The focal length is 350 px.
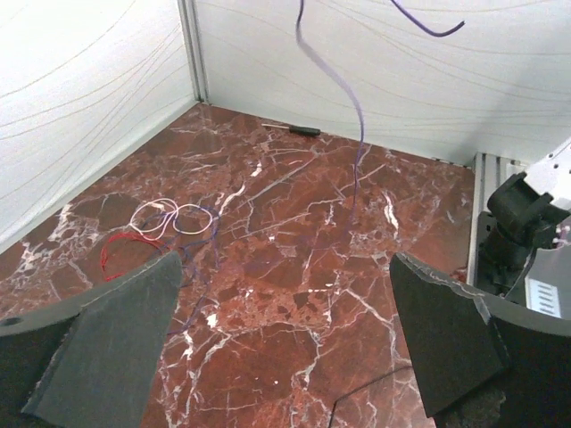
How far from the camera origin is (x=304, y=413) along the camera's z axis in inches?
15.85

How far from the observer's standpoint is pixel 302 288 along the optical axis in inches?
20.54

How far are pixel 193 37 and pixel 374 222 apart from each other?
0.638 meters

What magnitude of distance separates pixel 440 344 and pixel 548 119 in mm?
774

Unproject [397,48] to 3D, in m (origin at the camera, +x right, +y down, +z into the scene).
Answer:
(0.225, -0.338, 0.702)

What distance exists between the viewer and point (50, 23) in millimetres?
552

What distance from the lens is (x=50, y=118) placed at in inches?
23.62

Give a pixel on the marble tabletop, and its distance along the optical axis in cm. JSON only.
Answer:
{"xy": [294, 294], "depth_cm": 51.4}

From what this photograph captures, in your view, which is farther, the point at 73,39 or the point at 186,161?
the point at 186,161

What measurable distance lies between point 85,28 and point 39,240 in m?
0.377

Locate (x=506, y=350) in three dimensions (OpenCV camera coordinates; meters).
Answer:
(0.045, 0.028, 0.071)

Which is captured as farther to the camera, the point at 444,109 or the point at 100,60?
the point at 444,109

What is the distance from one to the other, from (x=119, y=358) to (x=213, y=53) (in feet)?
3.008

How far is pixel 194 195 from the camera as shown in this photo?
663 millimetres

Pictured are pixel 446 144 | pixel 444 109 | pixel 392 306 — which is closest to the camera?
pixel 392 306

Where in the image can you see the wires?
[159, 234]

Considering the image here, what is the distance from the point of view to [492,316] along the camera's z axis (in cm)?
7.9

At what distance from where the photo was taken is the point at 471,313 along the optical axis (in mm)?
85

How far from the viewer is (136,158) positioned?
74.5 centimetres
